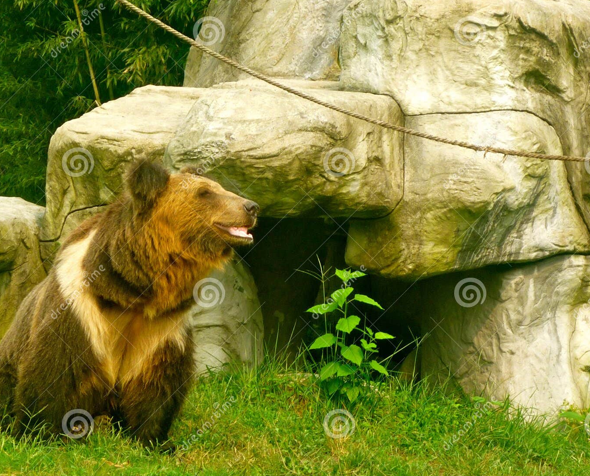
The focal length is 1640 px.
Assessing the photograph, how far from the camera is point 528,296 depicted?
11.7 meters

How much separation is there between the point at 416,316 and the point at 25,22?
6.69 meters

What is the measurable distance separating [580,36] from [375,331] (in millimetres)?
3523

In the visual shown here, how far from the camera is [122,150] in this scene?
11603 mm

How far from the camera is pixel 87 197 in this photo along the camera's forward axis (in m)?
12.5

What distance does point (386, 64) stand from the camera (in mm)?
11439

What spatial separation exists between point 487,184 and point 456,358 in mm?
2262

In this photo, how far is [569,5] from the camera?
12.1 metres

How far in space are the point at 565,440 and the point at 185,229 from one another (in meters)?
3.23

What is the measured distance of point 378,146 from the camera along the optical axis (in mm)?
10812

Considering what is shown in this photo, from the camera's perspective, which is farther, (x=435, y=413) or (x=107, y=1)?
(x=107, y=1)

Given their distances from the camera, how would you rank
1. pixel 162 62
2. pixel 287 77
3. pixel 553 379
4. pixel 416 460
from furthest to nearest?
pixel 162 62
pixel 287 77
pixel 553 379
pixel 416 460

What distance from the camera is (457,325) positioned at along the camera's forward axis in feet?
40.9

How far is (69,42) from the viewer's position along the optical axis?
17003 mm

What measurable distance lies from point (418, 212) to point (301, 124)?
1.26 metres

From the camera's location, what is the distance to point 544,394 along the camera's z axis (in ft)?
37.7

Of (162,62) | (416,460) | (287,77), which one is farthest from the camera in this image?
(162,62)

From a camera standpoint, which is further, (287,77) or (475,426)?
(287,77)

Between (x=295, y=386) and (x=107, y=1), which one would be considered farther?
(x=107, y=1)

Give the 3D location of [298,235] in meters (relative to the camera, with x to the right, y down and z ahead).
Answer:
(0.03, -0.02, 13.64)

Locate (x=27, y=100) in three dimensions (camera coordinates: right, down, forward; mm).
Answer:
(-3010, -1547, 18479)

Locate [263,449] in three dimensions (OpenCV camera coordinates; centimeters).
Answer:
(-18, 122, 948)

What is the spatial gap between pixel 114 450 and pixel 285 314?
5.01 metres
